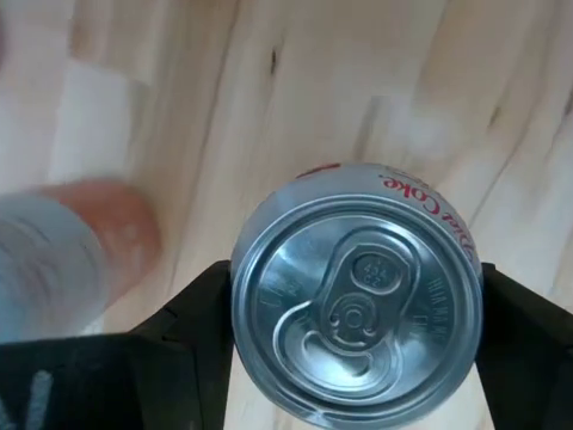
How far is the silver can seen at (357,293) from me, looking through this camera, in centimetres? 8.5
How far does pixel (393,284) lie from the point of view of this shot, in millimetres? 84
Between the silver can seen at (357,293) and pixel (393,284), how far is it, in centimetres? 0.8
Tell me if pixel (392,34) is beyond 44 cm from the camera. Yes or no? no
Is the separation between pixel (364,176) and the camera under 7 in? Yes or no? yes
